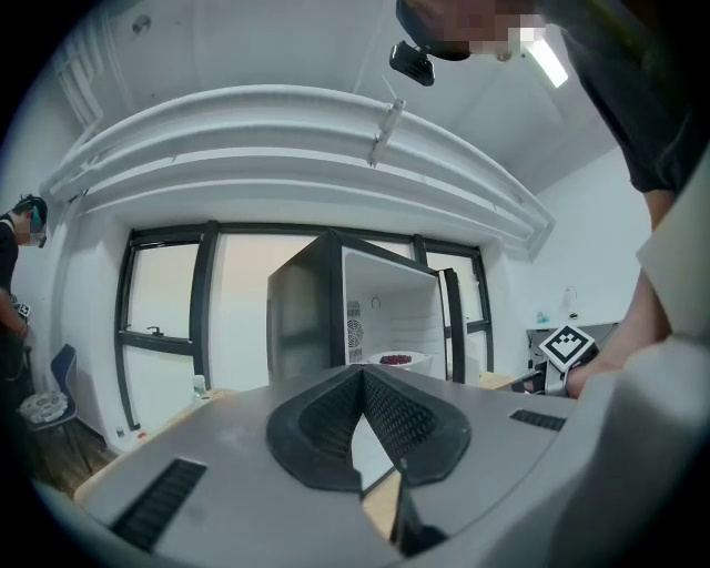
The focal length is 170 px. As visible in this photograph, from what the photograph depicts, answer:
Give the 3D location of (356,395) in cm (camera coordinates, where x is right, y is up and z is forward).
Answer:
(-0.1, -7.3, 9.8)

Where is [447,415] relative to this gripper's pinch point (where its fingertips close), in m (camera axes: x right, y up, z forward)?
(0.027, 0.002, -0.059)

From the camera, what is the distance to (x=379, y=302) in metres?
0.601

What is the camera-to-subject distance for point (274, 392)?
73 millimetres

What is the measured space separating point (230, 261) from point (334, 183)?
0.907 meters

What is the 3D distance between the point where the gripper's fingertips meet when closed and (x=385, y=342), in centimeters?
50.8

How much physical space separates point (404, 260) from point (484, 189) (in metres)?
1.352

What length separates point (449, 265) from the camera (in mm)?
1567

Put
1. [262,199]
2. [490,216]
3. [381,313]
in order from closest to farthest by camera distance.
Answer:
[381,313], [262,199], [490,216]

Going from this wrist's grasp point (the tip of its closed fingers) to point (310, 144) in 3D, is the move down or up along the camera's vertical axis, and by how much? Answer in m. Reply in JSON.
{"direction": "up", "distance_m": 0.798}

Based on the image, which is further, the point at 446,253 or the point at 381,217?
the point at 446,253

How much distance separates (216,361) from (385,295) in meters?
1.170

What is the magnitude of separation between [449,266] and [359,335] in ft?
4.735

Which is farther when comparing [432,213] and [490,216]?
[490,216]

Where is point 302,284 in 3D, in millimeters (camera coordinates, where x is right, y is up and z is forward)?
(-94, 0, 275)

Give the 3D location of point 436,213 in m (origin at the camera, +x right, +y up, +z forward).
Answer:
(0.629, 0.572, 1.224)

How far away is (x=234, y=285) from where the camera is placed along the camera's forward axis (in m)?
1.001

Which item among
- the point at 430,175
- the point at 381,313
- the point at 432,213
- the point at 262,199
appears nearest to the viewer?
the point at 381,313

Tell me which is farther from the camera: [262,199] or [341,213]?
[341,213]

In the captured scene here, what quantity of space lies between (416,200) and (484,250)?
112.8cm

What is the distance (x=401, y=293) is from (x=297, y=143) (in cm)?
91.3

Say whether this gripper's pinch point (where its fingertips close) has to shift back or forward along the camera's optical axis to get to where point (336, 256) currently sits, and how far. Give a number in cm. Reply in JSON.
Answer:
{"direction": "forward", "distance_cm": 12.0}

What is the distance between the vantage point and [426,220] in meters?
1.214

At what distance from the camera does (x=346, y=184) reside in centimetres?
103.8

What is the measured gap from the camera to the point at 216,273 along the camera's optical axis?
0.974 m

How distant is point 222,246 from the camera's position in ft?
3.331

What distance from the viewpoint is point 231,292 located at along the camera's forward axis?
98.7 centimetres
